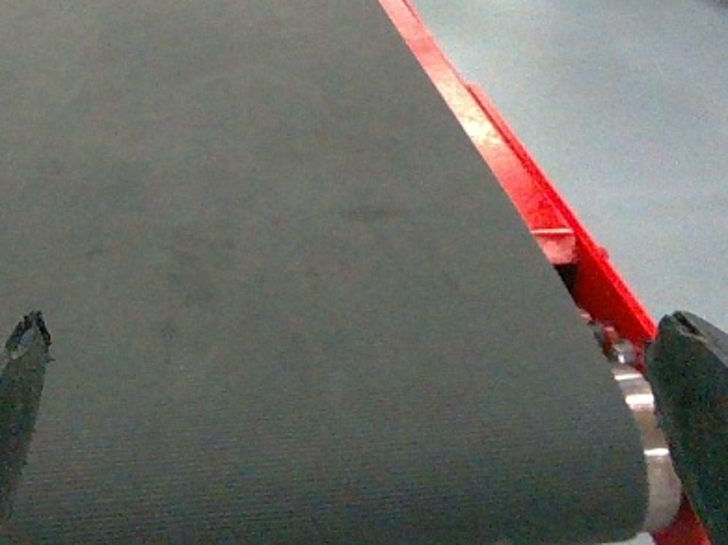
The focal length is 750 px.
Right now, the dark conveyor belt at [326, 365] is 11.7 inches from the gripper tips.
